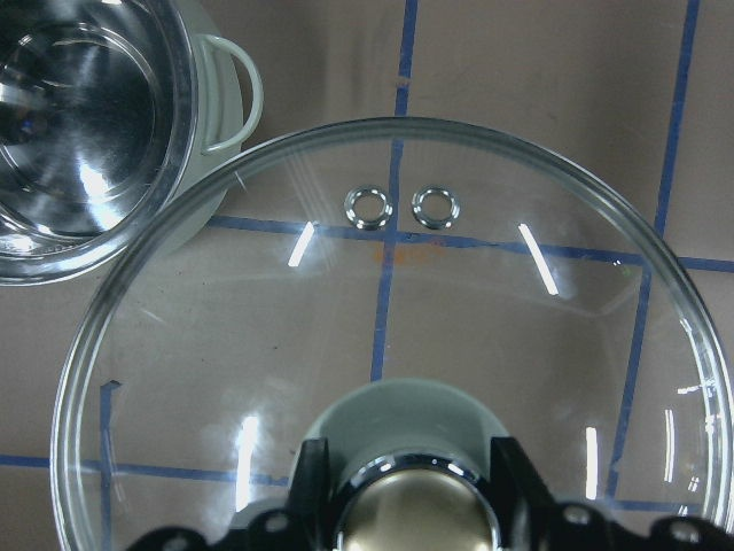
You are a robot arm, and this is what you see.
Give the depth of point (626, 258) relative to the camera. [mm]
463
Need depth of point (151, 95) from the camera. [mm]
404
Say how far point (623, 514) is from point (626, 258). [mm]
242
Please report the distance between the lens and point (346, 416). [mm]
155
